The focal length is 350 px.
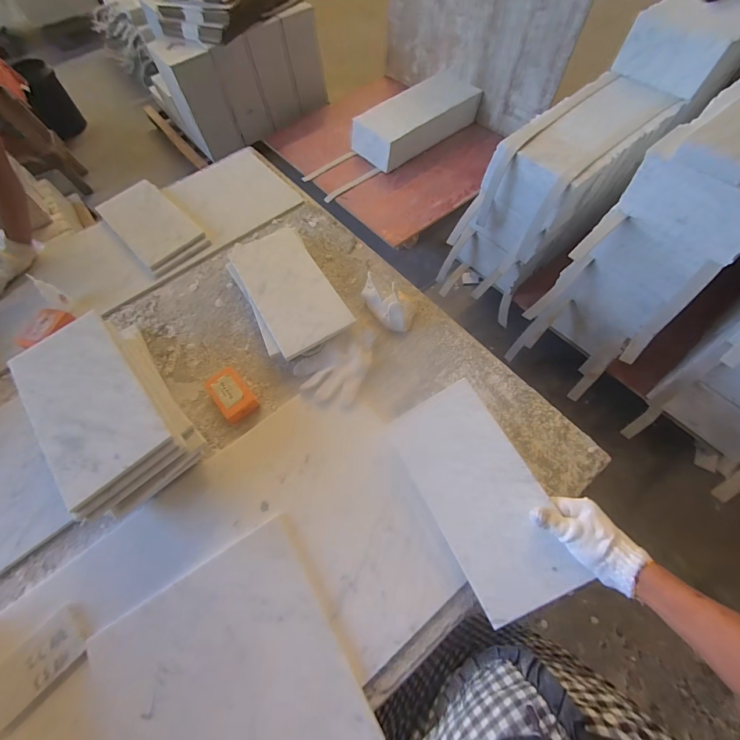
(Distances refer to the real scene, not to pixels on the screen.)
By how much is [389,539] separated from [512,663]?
208 millimetres

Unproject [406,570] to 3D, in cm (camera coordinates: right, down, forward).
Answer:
(5.3, 29.3, 50.9)

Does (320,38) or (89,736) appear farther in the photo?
(320,38)

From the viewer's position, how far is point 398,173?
6.134 ft

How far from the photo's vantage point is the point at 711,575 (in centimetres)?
121.8

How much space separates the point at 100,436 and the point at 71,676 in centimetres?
33.8

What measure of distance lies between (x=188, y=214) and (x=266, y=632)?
87.3 centimetres

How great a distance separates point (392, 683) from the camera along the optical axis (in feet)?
1.519

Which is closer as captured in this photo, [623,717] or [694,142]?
[623,717]

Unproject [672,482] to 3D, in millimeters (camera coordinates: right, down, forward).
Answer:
(1148, 427, 1318)

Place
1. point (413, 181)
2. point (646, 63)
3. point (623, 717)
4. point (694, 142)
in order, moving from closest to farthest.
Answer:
point (623, 717), point (694, 142), point (646, 63), point (413, 181)

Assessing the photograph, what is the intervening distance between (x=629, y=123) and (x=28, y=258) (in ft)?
6.016

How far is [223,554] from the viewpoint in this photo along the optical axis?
0.526 metres

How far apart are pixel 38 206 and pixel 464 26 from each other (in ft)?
7.394

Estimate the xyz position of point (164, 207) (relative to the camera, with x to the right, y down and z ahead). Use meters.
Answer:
(-0.500, -0.395, 0.848)

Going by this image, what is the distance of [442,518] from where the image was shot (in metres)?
0.519

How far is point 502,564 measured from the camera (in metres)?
0.476

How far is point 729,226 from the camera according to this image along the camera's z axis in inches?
33.05

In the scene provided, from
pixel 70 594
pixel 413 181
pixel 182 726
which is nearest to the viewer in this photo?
pixel 182 726

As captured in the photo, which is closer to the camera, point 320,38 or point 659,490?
point 659,490

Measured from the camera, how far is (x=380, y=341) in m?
0.683

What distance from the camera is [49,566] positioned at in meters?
0.552

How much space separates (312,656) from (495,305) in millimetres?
1344
